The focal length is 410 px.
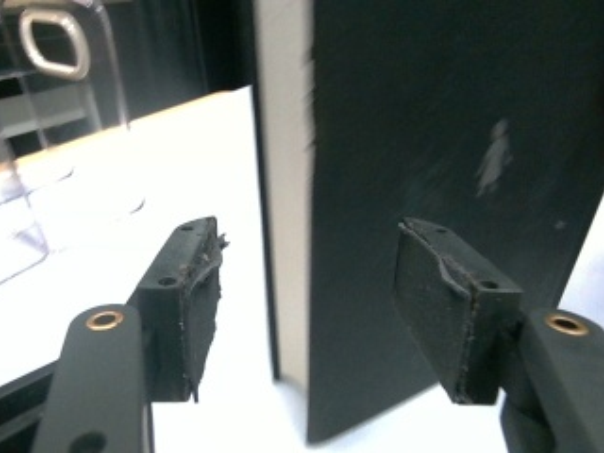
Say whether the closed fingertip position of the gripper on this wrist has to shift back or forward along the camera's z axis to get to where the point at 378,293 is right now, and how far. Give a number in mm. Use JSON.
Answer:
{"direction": "forward", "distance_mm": 31}

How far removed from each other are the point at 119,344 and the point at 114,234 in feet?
0.797

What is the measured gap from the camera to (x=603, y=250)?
10.82 inches

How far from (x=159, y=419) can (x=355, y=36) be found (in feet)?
0.531

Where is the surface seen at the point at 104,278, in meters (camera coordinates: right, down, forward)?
(-0.120, 0.032, 0.240)

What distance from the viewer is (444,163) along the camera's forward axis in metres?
0.135

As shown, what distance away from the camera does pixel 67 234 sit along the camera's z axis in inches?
10.74

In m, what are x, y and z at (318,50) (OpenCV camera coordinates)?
(0.004, -0.043, 0.100)

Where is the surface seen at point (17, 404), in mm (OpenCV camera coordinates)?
(-43, 27, 58)

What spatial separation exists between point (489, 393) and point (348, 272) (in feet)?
0.206

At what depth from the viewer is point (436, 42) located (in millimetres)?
114

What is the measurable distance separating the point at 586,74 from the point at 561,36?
0.070ft

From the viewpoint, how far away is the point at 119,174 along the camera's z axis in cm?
35.4

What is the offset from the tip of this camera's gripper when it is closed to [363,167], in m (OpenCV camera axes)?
(0.017, -0.025, 0.006)

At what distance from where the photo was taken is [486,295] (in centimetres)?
7.1

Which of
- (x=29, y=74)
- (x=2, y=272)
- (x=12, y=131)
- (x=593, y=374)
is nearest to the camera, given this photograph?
(x=593, y=374)

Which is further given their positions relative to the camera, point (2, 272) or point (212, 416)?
point (2, 272)

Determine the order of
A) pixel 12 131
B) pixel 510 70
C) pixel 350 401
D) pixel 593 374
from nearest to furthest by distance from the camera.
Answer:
pixel 593 374 → pixel 510 70 → pixel 350 401 → pixel 12 131

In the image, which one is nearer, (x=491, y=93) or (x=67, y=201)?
(x=491, y=93)

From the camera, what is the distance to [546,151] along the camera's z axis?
0.515ft

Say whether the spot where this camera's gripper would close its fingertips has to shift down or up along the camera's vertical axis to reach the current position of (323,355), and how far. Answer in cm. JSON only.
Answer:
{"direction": "down", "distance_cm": 3.8}

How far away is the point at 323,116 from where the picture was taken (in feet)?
0.353

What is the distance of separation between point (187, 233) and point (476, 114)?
0.097 m

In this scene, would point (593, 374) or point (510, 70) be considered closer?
point (593, 374)

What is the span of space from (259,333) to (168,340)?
0.143 meters

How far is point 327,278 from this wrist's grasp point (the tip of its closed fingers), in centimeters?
2.1

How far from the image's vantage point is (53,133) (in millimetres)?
330
